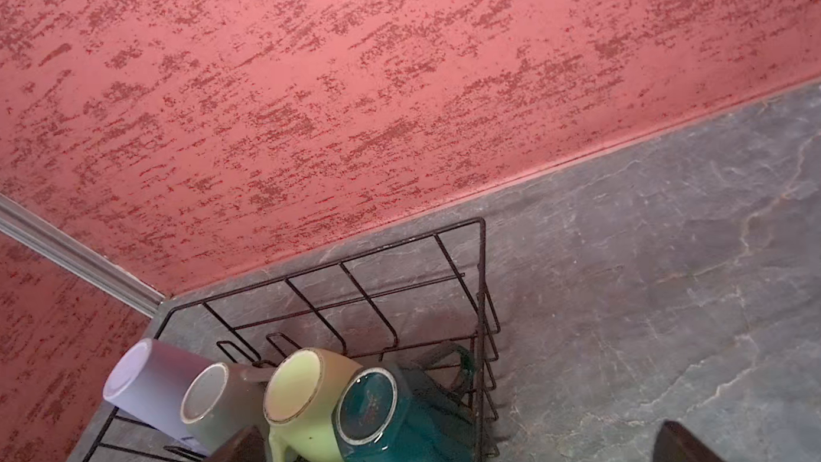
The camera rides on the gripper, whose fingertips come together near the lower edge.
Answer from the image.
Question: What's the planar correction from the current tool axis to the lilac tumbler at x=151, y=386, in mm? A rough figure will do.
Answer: left by 298 / down by 219

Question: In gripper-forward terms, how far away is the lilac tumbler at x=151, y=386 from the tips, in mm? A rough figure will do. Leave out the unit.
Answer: 216

